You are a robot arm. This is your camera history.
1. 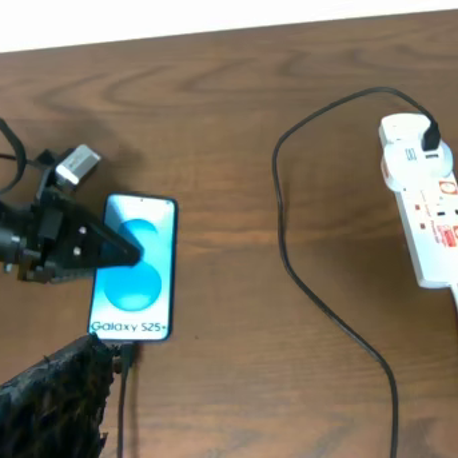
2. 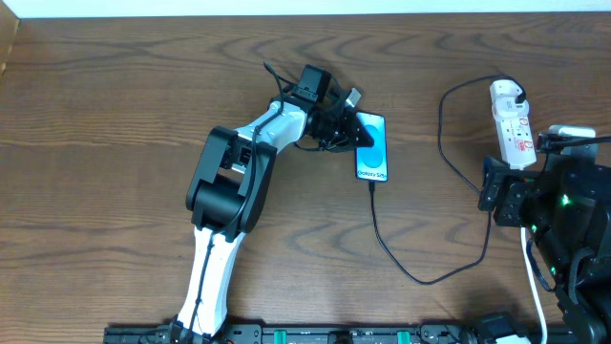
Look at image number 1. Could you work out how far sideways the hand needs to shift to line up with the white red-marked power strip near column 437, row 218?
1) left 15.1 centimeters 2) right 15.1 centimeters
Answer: 2) right 15.1 centimeters
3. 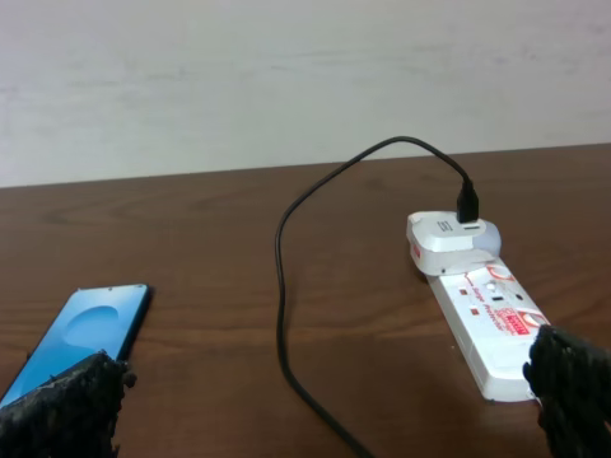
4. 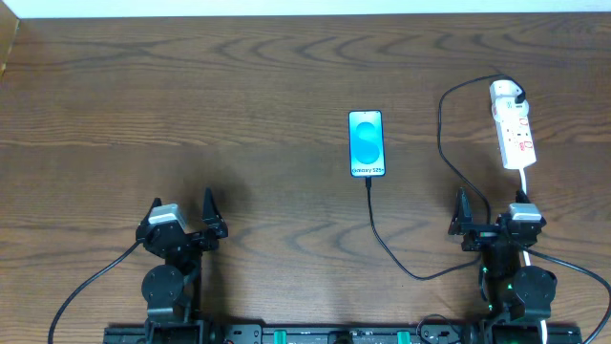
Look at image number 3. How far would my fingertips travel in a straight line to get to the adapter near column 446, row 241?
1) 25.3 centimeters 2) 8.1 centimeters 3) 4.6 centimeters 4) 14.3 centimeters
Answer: 1) 25.3 centimeters
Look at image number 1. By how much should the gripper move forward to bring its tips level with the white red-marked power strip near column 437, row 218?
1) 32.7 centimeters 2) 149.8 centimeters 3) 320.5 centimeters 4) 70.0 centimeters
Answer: 1) 32.7 centimeters
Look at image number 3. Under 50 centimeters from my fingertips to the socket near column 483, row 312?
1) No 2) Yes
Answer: 2) Yes
